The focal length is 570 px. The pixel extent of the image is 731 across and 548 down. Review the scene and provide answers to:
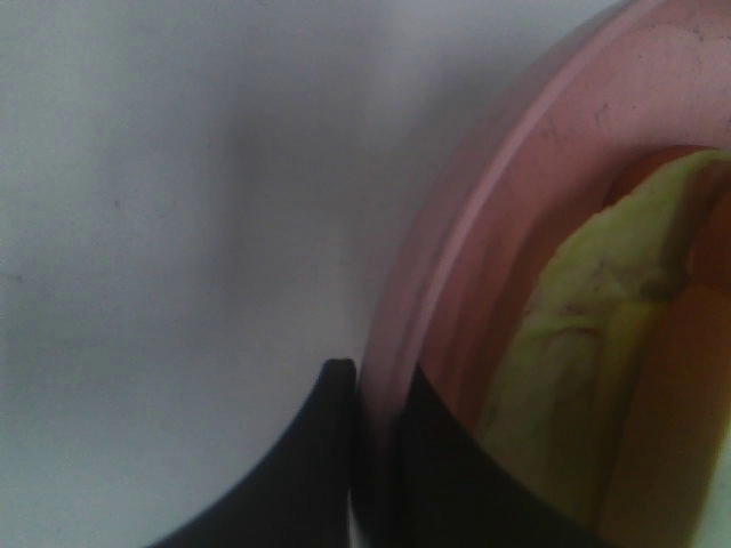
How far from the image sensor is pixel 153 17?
16.0cm

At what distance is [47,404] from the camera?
0.157 m

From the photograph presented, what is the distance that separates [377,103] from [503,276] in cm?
9.3

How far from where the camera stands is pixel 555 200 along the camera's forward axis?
127mm

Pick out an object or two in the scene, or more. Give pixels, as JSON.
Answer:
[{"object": "round pink plate", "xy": [481, 227]}]

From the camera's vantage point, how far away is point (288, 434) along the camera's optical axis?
8.6cm

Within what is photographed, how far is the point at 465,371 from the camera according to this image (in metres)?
0.125

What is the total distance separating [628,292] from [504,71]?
0.125 m

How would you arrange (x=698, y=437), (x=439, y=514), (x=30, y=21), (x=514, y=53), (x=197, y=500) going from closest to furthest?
(x=439, y=514)
(x=698, y=437)
(x=30, y=21)
(x=197, y=500)
(x=514, y=53)

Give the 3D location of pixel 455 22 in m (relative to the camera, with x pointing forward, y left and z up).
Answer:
(0.206, -0.032, 0.083)

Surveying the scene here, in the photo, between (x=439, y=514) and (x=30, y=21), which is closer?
(x=439, y=514)

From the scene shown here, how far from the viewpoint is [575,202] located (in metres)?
0.127

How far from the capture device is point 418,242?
9.8 cm

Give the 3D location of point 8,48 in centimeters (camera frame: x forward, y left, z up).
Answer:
(14.6, 9.0, 5.2)

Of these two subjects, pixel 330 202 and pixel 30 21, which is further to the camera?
pixel 330 202

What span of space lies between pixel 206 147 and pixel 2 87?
52mm

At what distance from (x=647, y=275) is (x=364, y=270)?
98mm

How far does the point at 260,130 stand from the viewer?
177 mm
